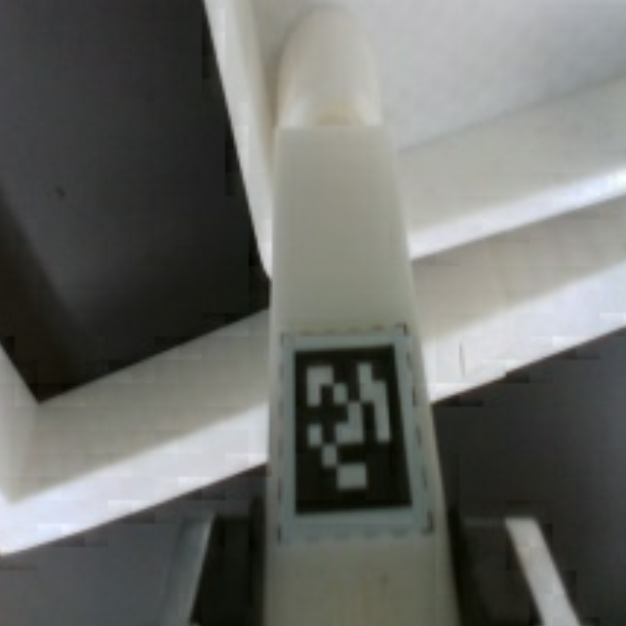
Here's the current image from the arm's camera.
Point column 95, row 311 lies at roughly 8 inches from the camera.
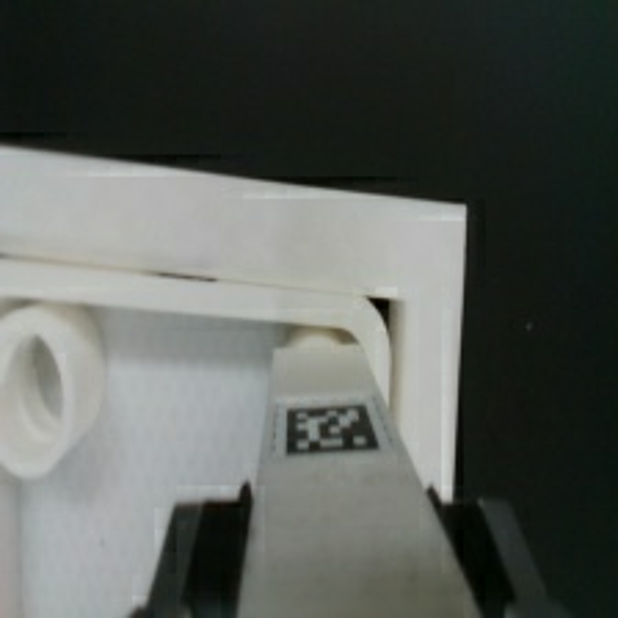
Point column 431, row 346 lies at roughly 6 inches from the camera.
